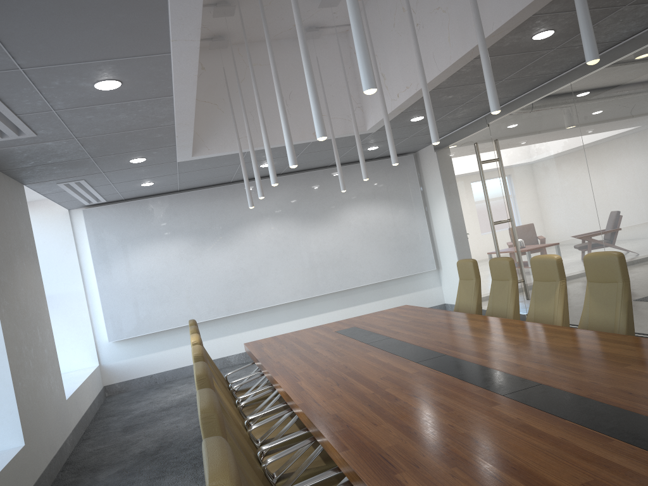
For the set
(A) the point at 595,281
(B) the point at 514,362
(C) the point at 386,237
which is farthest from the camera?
(C) the point at 386,237

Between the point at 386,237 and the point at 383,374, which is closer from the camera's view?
the point at 383,374

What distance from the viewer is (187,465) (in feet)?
18.8

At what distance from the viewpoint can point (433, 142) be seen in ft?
16.5

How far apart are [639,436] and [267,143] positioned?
13.9 feet

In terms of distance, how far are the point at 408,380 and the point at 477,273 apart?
3386mm

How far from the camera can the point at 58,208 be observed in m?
10.2

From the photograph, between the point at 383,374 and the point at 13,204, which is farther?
the point at 13,204

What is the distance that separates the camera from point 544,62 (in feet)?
21.4

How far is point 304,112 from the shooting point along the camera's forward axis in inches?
323

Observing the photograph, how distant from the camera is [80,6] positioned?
10.3 feet

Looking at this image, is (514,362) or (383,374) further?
(383,374)

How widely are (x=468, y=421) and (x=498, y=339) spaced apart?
1844mm

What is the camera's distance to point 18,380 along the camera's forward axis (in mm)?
5632

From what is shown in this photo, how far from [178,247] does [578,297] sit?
6.88m

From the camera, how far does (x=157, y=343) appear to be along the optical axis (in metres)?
10.6

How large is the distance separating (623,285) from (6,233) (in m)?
6.22

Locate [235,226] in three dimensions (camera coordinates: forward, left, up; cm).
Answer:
(1084, 171, 32)

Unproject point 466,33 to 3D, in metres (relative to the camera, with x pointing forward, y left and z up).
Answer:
(5.38, -1.37, 2.01)

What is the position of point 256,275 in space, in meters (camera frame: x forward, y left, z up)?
(10.89, 1.31, -0.63)

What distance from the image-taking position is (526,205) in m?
8.60

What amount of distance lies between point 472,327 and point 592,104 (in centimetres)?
354

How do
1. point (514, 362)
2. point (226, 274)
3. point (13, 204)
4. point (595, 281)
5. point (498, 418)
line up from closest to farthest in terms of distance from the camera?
point (498, 418) < point (514, 362) < point (595, 281) < point (13, 204) < point (226, 274)
